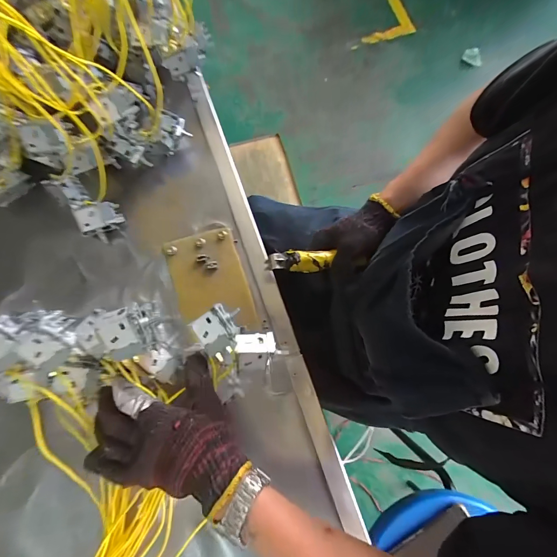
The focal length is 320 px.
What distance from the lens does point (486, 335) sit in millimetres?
228

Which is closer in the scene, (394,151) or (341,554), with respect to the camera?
(341,554)

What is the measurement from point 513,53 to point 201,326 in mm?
1866

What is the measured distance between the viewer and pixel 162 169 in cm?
47.8

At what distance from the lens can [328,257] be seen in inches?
16.69

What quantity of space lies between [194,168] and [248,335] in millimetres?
314

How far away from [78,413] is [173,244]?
23.1cm

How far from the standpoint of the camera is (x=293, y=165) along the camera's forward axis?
3.742ft

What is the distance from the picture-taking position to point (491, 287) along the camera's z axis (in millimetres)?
239

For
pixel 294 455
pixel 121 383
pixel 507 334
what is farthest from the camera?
pixel 294 455

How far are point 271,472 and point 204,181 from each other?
0.444 m

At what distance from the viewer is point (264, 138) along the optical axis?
123.7 cm

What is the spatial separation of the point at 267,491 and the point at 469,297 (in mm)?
251

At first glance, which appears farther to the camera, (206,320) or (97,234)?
(97,234)

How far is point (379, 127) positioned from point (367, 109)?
7.9cm

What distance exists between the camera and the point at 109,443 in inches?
12.50

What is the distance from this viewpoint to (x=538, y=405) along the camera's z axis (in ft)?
0.628

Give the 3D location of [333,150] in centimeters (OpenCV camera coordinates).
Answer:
(20.5, -47.9, 118.5)

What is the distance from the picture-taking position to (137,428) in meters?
0.316

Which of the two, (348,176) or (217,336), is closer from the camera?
(217,336)

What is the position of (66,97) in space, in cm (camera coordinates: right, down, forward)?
(-27.7, -23.7, 41.3)

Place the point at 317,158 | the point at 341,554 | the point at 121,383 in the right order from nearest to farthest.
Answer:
1. the point at 341,554
2. the point at 121,383
3. the point at 317,158

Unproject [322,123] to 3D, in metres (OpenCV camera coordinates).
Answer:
(0.160, -0.564, 1.153)
